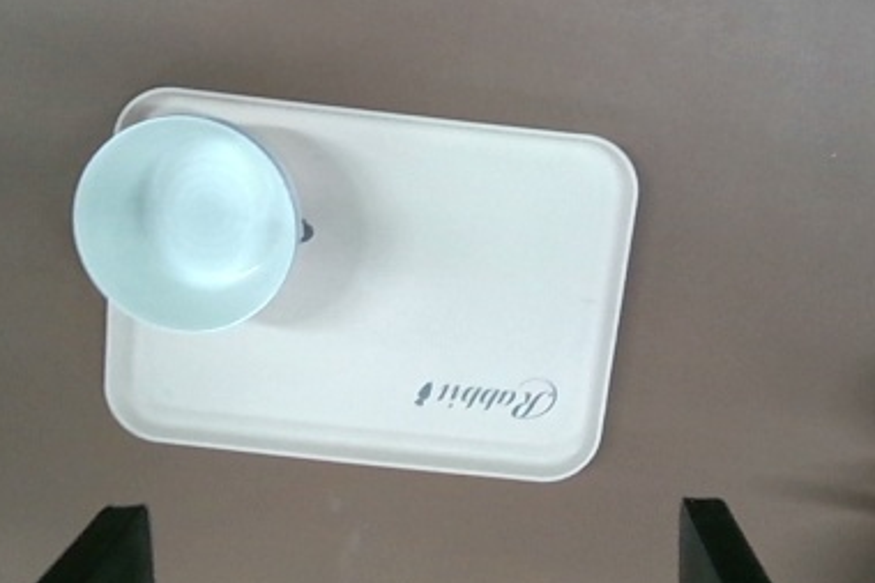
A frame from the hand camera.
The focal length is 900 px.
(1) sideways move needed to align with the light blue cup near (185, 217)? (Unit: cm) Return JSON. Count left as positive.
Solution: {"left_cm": 15.9}
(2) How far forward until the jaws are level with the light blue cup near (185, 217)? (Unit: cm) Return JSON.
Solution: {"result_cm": 35.3}
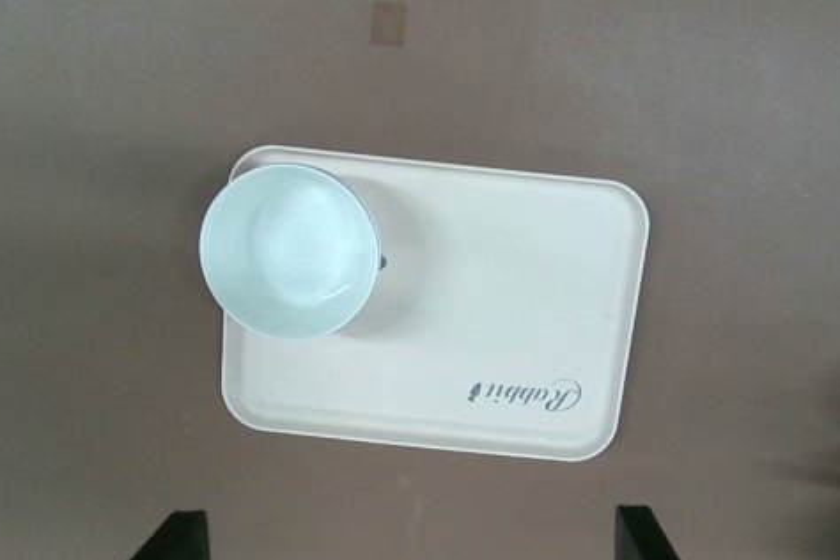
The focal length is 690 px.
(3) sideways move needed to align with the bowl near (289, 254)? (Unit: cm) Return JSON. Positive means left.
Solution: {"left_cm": 11.3}
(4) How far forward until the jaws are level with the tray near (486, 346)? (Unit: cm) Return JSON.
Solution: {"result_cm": 36.1}
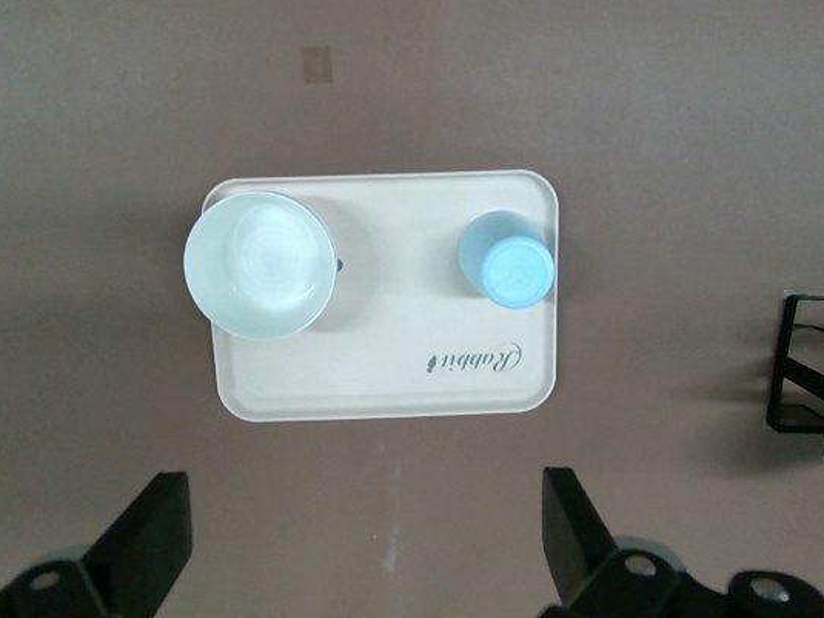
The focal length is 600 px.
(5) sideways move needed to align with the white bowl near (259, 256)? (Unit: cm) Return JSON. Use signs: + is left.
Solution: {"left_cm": 11.5}
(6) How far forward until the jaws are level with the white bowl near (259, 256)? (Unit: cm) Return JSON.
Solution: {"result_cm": 34.6}
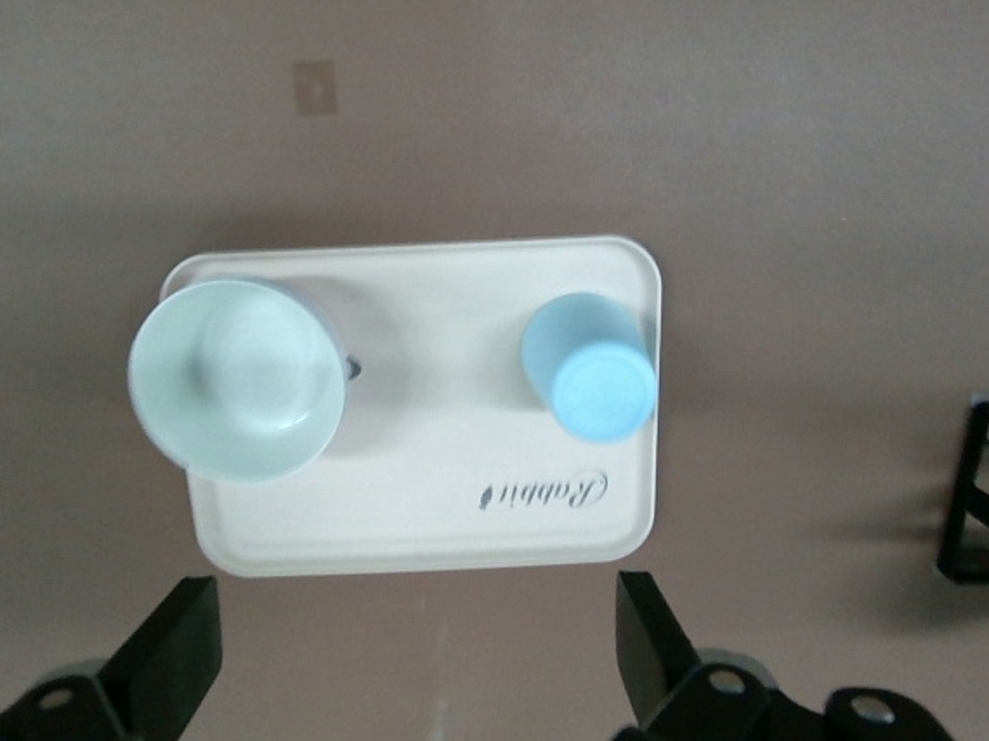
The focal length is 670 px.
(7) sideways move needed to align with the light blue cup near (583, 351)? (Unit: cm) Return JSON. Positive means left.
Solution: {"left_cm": -7.1}
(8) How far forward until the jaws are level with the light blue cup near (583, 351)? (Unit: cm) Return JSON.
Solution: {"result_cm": 17.9}
